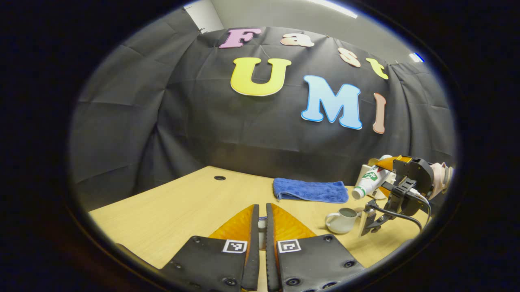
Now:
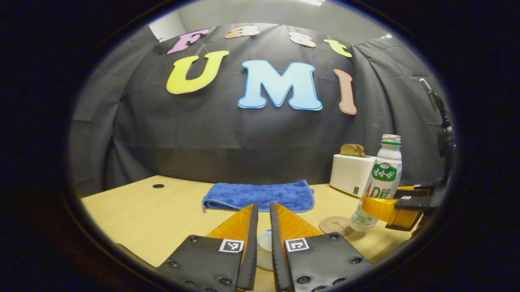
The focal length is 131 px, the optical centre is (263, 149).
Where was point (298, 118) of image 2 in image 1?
[344, 133]
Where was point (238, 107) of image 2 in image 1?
[300, 118]
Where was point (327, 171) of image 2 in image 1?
[354, 175]
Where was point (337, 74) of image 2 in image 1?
[376, 98]
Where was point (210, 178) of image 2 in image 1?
[266, 173]
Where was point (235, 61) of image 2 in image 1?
[296, 72]
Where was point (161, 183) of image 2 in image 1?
[221, 174]
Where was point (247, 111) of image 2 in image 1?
[307, 122]
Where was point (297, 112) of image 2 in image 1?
[344, 129]
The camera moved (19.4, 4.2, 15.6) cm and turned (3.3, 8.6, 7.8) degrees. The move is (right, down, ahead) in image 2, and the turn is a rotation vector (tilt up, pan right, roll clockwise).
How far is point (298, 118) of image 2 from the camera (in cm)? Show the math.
Same point in image 1: (344, 133)
Lens distortion: too large to triangulate
Depth by eye ≈ 58.6 cm
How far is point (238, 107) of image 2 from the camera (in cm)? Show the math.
Same point in image 1: (300, 118)
Lens distortion: too large to triangulate
Depth by eye ≈ 57.3 cm
